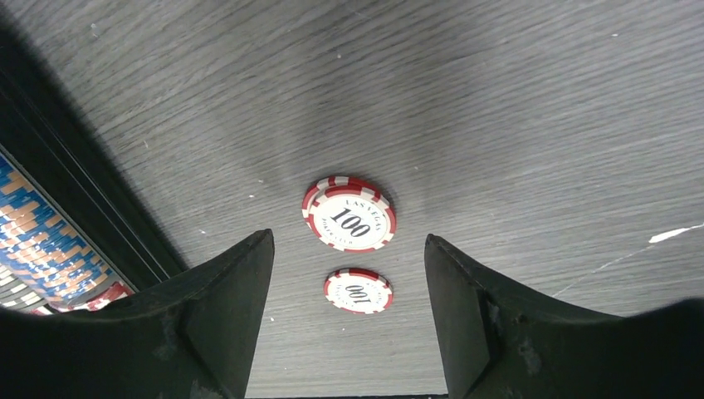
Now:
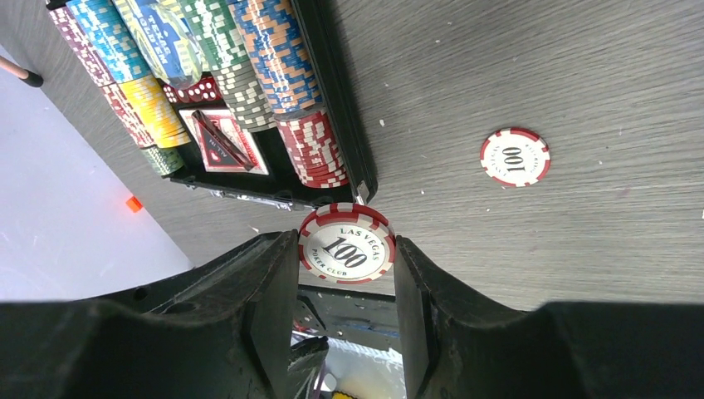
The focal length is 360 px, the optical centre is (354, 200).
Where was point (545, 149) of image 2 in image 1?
[385, 286]
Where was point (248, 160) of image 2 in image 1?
hidden
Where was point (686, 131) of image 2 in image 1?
[499, 269]
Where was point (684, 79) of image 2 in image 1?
[490, 235]
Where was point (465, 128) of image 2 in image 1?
[303, 268]
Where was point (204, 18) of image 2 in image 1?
out of view
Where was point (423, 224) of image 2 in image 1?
[281, 343]
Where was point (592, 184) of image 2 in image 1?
hidden
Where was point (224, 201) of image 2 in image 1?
hidden
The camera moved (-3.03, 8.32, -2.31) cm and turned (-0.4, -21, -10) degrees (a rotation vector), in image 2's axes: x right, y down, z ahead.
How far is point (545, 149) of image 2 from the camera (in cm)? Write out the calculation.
In image 1: (385, 286)
Lens distortion: small
Corrected for the turn = (385, 286) rotated by (0.4, 21, 10) degrees = (510, 308)
Parallax in y = 308 - 149 = 159 px
Pixels from centre = 308 - 200 = 108 px
Depth = (focal length * move down - pixels from centre * move ahead) / parallax = (360 * 8.32 - 108 * (-2.31)) / 159 = (2995.2 - (-249.48)) / 159 = 3244.68 / 159 = 20.4 cm
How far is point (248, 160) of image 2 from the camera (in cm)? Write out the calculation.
In image 1: hidden, so can't triangulate
Depth by eye ≈ 32.6 cm
